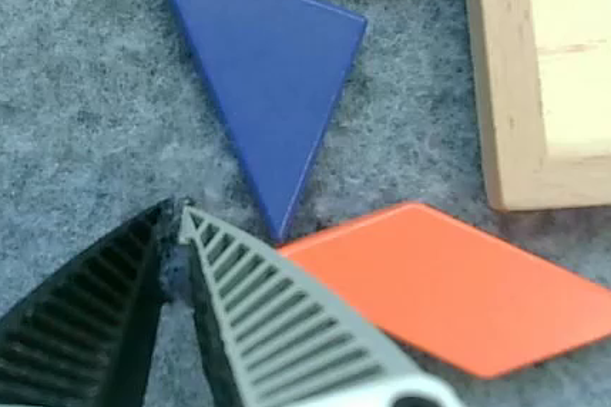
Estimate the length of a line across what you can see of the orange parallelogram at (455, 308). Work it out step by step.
True size ≈ 2.4 cm
Endpoints: (434, 355), (490, 234)
Apparent size = √((490 - 434)² + (355 - 234)²) = 133 px
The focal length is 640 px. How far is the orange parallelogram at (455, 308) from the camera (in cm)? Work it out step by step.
Distance from the camera = focal length · true size / apparent size = 640 · 2.4 / 133 = 11.5 cm
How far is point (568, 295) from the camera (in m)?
0.12
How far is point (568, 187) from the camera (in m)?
0.12
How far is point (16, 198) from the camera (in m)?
0.14
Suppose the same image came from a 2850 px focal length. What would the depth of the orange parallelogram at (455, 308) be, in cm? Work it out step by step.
Distance from the camera = focal length · true size / apparent size = 2850 · 2.4 / 133 = 51.4 cm
